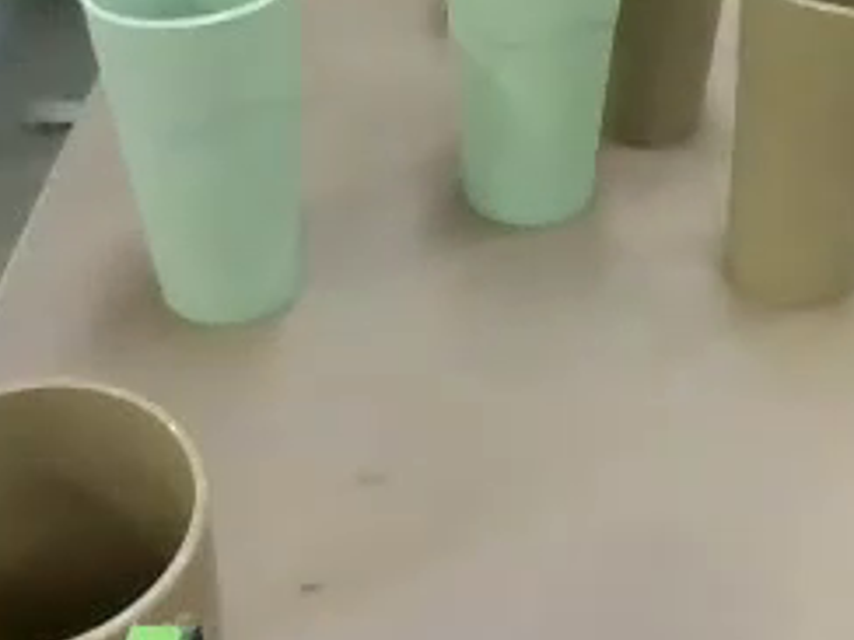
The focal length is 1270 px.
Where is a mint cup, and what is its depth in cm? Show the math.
Position in the image: (204, 138)
Opposite edges: (115, 130), (297, 127)
Span in the image = √((297 - 115)² + (130 - 127)²) = 182 px
Real span ≈ 7.6 cm
Depth = focal length × real span / span in the image = 1270 × 7.6 / 182 = 53.0 cm
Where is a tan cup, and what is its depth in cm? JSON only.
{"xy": [813, 232], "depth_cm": 54.6}
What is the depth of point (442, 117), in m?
0.71
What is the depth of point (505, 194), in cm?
61.9
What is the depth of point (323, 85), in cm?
74.2
